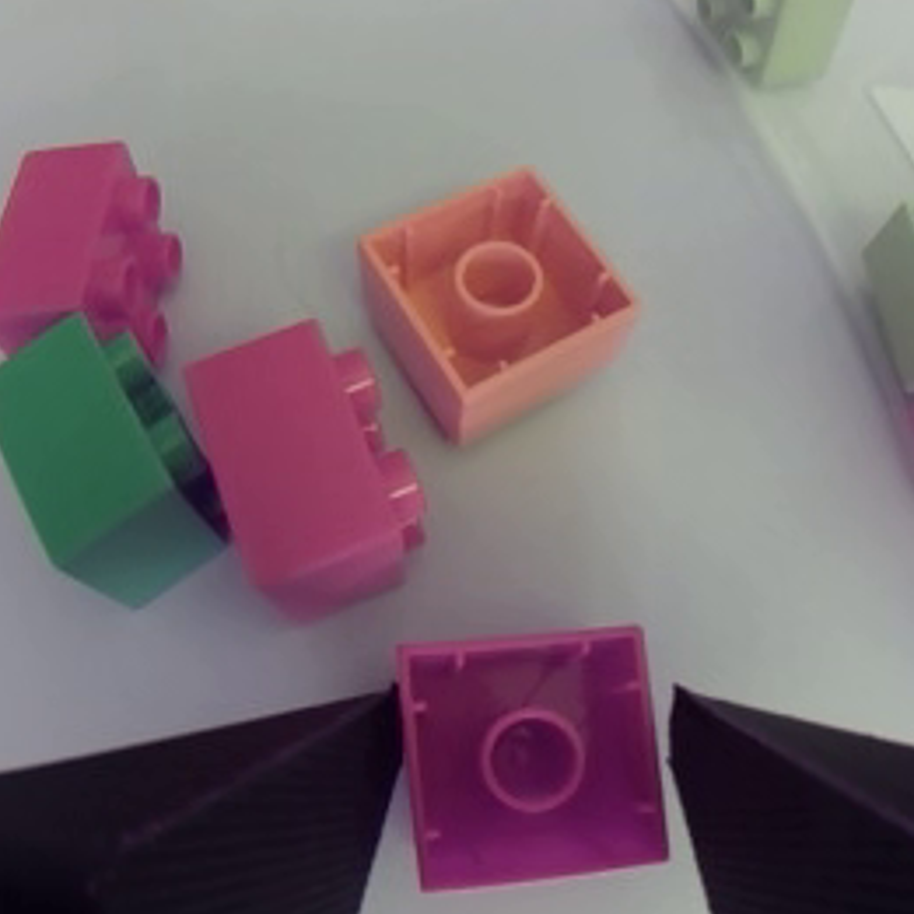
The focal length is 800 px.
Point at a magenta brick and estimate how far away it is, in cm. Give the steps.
Pixel: (534, 775)
Edge pixels: (406, 769), (653, 742)
Size in the image = sqrt((653 - 406)^2 + (769 - 742)^2) = 248 px
Physical size ≈ 3.7 cm
Depth = focal length * physical size / size in the image = 800 * 3.7 / 248 = 11.9 cm
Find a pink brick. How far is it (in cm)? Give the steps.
Pixel: (316, 492)
Edge pixels: (220, 501), (381, 442)
Size in the image = sqrt((381 - 220)^2 + (501 - 442)^2) = 171 px
Physical size ≈ 2.1 cm
Depth = focal length * physical size / size in the image = 800 * 2.1 / 171 = 9.8 cm
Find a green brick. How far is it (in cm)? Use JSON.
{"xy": [92, 435], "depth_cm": 8.9}
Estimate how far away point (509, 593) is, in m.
0.12
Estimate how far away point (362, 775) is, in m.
0.11
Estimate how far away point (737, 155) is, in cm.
16.0
